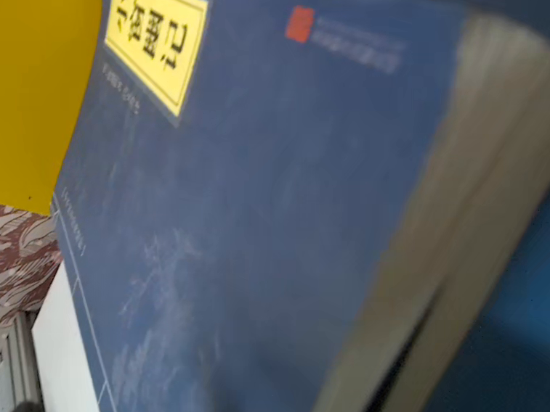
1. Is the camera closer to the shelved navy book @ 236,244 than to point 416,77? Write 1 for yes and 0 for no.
0
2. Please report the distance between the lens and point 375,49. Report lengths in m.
I'd say 0.08 m.
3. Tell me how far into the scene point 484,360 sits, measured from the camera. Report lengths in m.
0.10 m from the camera.
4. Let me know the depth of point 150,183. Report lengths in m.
It's about 0.14 m away.
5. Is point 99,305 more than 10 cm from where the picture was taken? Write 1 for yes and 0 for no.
1
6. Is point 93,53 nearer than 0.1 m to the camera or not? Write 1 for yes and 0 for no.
0
